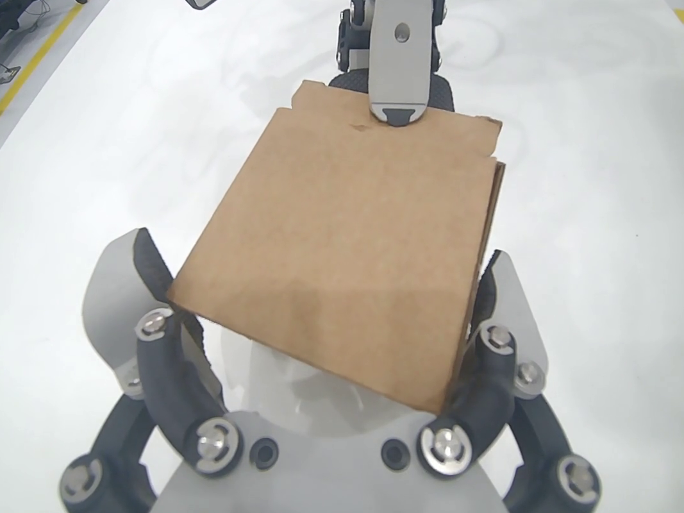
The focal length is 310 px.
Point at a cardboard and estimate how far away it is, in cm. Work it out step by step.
Pixel: (342, 247)
Edges: (238, 174), (477, 274)
Size in pixels = √((477 − 238)² + (274 − 174)²) = 259 px
Actual size ≈ 8.4 cm
Distance from the camera = focal length × actual size ÷ size in pixels = 310 × 8.4 ÷ 259 = 10.1 cm
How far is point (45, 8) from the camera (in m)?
1.826
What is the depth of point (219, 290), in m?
0.090
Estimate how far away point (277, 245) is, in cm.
9.4
